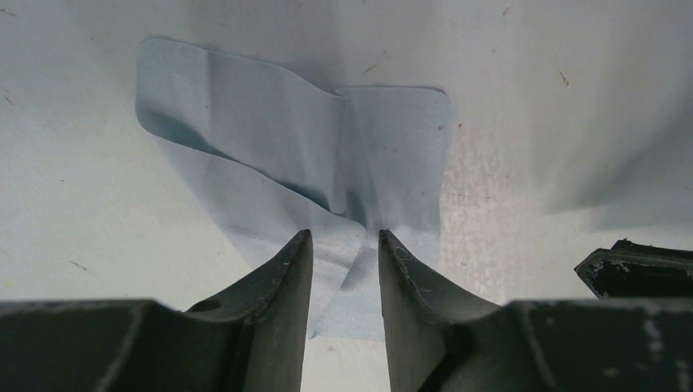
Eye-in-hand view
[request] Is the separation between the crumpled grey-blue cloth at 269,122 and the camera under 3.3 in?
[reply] No.
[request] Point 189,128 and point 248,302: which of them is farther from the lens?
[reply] My answer is point 189,128.
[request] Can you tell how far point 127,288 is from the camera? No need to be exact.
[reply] 7 in, roughly.
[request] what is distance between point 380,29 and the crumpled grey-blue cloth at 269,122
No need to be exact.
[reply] Just about 2 in.
